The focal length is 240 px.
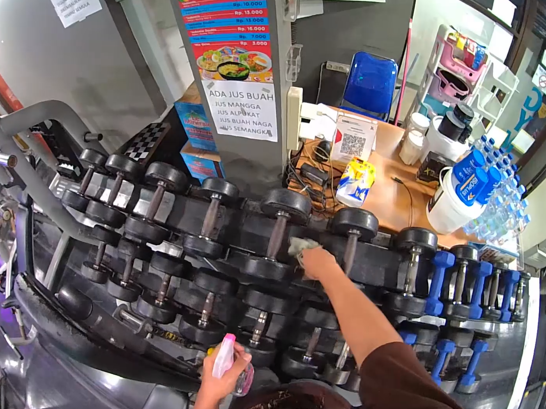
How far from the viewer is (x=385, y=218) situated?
2.670 feet

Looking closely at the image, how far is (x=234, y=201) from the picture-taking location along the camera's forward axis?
2.472 feet

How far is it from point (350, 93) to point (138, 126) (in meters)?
1.54

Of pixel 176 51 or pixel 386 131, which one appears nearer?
pixel 176 51

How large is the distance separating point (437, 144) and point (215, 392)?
3.610ft

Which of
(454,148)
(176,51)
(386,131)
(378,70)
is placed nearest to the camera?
(454,148)

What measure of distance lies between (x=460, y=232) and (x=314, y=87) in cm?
181.7

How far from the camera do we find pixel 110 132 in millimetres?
1314

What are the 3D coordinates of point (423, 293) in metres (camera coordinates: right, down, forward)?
(0.496, 0.279, 0.630)

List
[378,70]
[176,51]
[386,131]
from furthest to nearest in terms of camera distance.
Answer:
[378,70], [386,131], [176,51]

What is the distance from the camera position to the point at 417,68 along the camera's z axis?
9.513 feet

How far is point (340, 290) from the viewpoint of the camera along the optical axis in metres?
0.47

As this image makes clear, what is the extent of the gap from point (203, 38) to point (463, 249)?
38.07 inches

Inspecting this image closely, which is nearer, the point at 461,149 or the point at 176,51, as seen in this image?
the point at 461,149

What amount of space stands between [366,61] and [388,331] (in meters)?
1.85

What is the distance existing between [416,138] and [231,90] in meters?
0.81

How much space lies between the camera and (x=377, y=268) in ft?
2.16

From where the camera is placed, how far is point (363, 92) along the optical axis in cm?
162.6

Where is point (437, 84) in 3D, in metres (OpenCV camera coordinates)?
(1.335, -0.956, 1.403)

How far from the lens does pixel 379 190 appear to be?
87.4 cm

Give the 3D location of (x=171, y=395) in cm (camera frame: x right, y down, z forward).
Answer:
(-48.4, 96.7, 84.1)

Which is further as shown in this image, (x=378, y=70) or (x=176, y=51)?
(x=378, y=70)

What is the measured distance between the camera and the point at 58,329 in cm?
18.8
